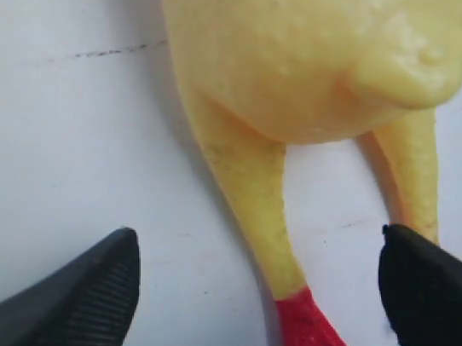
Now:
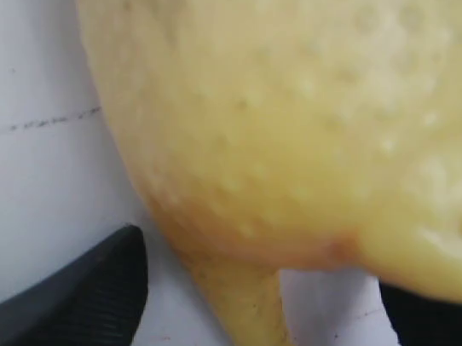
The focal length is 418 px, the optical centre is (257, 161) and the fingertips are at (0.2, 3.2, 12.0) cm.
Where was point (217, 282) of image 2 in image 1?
[237, 174]
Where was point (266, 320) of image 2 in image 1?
[272, 210]
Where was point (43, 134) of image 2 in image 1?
[104, 62]
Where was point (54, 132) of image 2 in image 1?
[114, 61]
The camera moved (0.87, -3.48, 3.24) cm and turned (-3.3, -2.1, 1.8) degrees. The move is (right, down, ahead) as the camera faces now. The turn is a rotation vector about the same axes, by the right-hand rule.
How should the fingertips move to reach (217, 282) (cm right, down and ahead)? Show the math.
Match in image 1: (237, 174)
Lens distortion: small
Corrected for the turn = (237, 174) rotated by (3.3, 2.1, -1.8) degrees = (252, 150)
Parallax in y = 150 - 282 = -132 px
Pixels from centre = 150 - 161 = -11 px
Depth = (focal length × move down - pixels from centre × move ahead) / parallax = (418 × (-3.48) - (-11) × 3.24) / (-132) = (-1454.64 - (-35.64)) / (-132) = -1419 / (-132) = 10.8 cm
Right of the camera = (x - centre x) × depth / focal length = (217 - 257) × 10.8 / 418 = -1.0 cm
Down from the camera = (y - centre y) × depth / focal length = (282 - 161) × 10.8 / 418 = 3.1 cm
Offset = (right, down, depth) - fingertips = (-1.0, 3.1, 10.8) - (0.2, 3.2, 12.0) = (-1.2, -0.1, -1.2) cm
Between the fingers? yes
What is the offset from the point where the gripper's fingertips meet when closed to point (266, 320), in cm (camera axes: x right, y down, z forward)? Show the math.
Match in image 1: (272, 210)
Lens distortion: small
Corrected for the turn = (272, 210) rotated by (3.3, 2.1, -1.8) degrees = (288, 185)
Parallax in y = 185 - 320 = -135 px
Pixels from centre = 185 - 161 = 24 px
Depth = (focal length × move down - pixels from centre × move ahead) / parallax = (418 × (-3.48) - 24 × 3.24) / (-135) = (-1454.64 - 77.76) / (-135) = -1532.4 / (-135) = 11.4 cm
Right of the camera = (x - centre x) × depth / focal length = (266 - 257) × 11.4 / 418 = 0.2 cm
Down from the camera = (y - centre y) × depth / focal length = (320 - 161) × 11.4 / 418 = 4.3 cm
Offset = (right, down, depth) - fingertips = (0.2, 4.3, 11.4) - (0.2, 3.2, 12.0) = (0.0, 1.1, -0.6) cm
Between the fingers? yes
